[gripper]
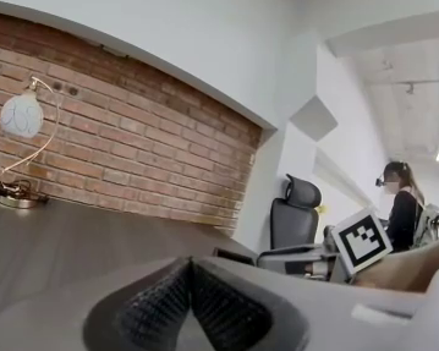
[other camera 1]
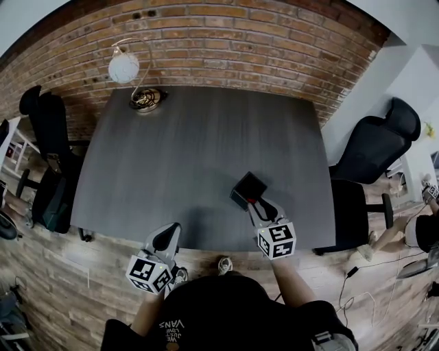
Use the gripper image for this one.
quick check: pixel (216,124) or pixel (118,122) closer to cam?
pixel (118,122)

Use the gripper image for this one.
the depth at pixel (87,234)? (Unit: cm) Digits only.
42.6

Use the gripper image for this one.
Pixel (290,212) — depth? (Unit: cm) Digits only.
97.4

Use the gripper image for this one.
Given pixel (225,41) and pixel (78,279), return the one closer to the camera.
pixel (78,279)

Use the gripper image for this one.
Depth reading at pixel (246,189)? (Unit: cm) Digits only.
118.1

